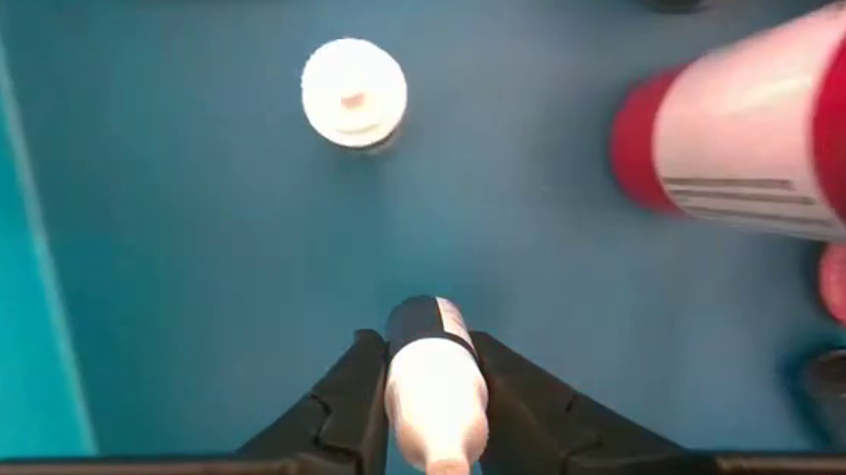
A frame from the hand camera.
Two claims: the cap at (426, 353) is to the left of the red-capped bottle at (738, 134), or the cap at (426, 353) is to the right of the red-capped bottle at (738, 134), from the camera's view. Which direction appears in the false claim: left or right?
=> right
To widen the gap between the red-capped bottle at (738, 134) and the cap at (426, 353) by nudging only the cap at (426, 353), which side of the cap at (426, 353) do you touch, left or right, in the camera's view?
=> right
